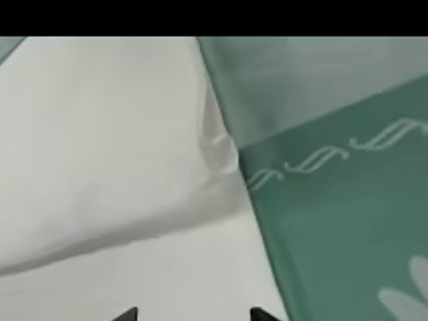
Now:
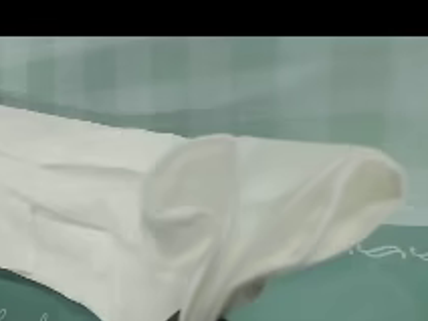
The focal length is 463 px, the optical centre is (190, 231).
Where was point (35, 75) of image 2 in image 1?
out of view
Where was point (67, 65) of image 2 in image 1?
out of view
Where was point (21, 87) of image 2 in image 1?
out of view
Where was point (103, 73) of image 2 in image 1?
out of view
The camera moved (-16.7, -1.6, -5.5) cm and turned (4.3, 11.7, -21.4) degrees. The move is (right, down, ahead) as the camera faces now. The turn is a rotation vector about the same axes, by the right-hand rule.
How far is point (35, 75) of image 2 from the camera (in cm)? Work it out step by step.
In image 1: out of view, so can't triangulate
Depth by eye ≈ 47.9 cm
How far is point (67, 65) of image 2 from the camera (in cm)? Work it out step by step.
In image 1: out of view, so can't triangulate
Depth by eye ≈ 45.7 cm
